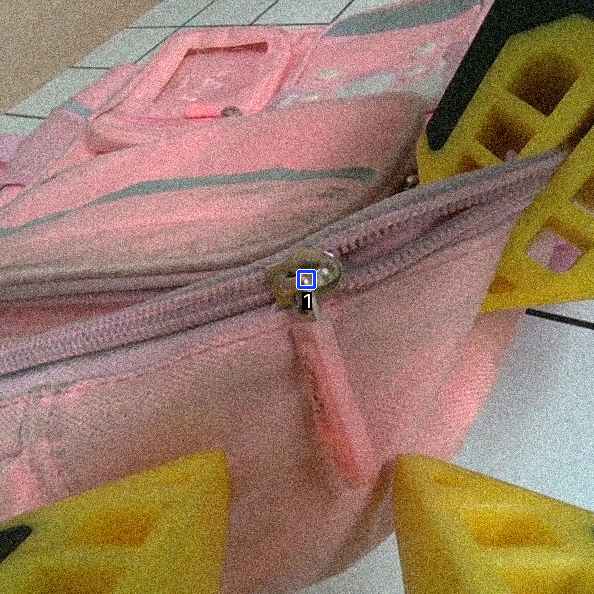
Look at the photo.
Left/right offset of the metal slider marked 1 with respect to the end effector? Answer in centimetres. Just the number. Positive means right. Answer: -0.1
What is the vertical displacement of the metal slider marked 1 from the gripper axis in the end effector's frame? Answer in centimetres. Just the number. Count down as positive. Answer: -3.9
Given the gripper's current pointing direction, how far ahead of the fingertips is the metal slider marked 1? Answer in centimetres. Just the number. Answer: 0.7
